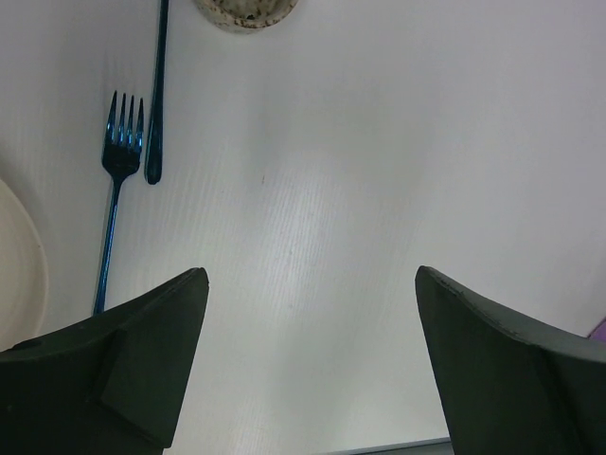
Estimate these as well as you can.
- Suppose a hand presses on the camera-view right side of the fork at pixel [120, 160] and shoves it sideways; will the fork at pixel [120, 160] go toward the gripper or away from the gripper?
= away from the gripper
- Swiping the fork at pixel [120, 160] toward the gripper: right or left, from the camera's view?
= right
